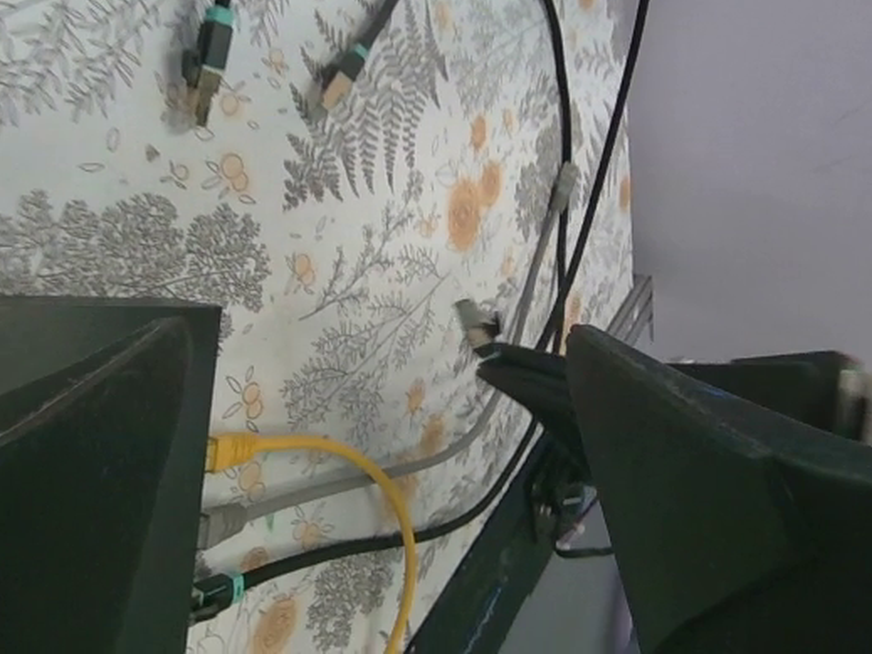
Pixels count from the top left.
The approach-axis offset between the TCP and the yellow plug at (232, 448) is 2.2 cm.
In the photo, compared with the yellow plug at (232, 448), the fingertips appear higher.
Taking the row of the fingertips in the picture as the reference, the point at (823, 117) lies above it.
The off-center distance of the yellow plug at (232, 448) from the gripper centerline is 5.6 cm to the left.
